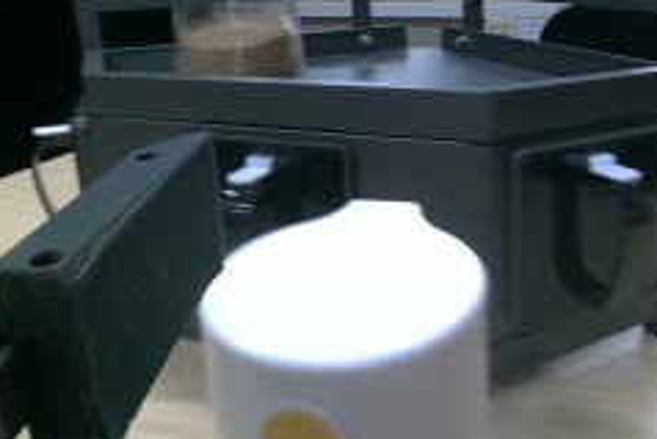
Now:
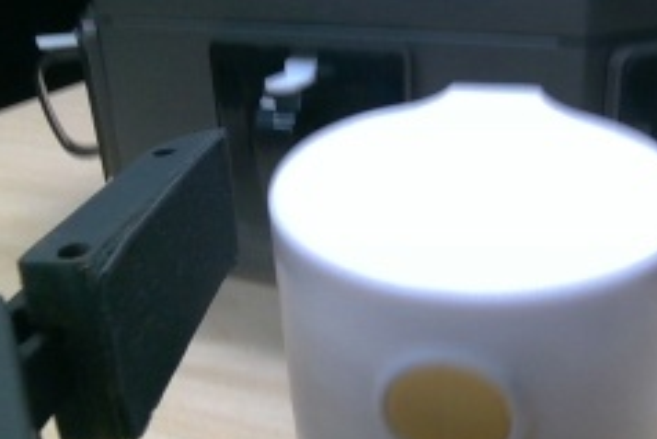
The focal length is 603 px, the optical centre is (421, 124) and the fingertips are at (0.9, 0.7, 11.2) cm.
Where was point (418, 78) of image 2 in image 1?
[357, 168]
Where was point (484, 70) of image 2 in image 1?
[411, 163]
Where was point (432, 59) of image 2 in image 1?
[369, 152]
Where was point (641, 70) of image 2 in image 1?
[545, 160]
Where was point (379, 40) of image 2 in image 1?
[324, 139]
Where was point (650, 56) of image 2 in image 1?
[548, 151]
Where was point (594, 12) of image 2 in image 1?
[496, 118]
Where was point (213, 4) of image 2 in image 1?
[189, 105]
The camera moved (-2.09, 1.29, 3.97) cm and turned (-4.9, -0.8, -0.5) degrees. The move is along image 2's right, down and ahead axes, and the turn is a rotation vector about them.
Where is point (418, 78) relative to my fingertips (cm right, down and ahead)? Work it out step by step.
Same point in image 1: (357, 168)
Lens distortion: small
With the camera's turn undone = (357, 168) rotated by (4.9, 0.8, 0.5) degrees = (366, 116)
Parallax in x = 366 - 418 = -52 px
Pixels from centre = 366 - 421 = -55 px
Depth = (focal length * move right - pixels from centre * move ahead) / parallax = (603 * (-2.09) - (-55) * 3.97) / (-52) = (-1260.27 - (-218.35)) / (-52) = -1041.92 / (-52) = 20.0 cm
Right of the camera = (x - centre x) * depth / focal length = (418 - 421) * 20.0 / 603 = -0.1 cm
Down from the camera = (y - centre y) * depth / focal length = (78 - 124) * 20.0 / 603 = -1.5 cm
From the fingertips = (right, down, depth) - fingertips = (-0.1, -1.5, 20.0) - (0.9, 0.7, 11.2) = (-1.0, -2.2, 8.8) cm
If I closed now, would that point be between the fingertips? no
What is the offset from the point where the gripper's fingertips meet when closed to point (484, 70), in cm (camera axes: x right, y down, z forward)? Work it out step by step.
Same point in image 1: (411, 163)
Lens distortion: small
With the camera's turn undone = (411, 163) rotated by (4.9, 0.8, 0.5) degrees = (419, 111)
Parallax in x = 419 - 484 = -65 px
Pixels from centre = 419 - 421 = -2 px
Depth = (focal length * move right - pixels from centre * move ahead) / parallax = (603 * (-2.09) - (-2) * 3.97) / (-65) = (-1260.27 - (-7.94)) / (-65) = -1252.33 / (-65) = 19.3 cm
Right of the camera = (x - centre x) * depth / focal length = (484 - 421) * 19.3 / 603 = 2.0 cm
Down from the camera = (y - centre y) * depth / focal length = (70 - 124) * 19.3 / 603 = -1.7 cm
From the fingertips = (right, down, depth) - fingertips = (2.0, -1.7, 19.3) - (0.9, 0.7, 11.2) = (1.1, -2.4, 8.1) cm
If I closed now, would that point be between the fingertips? no
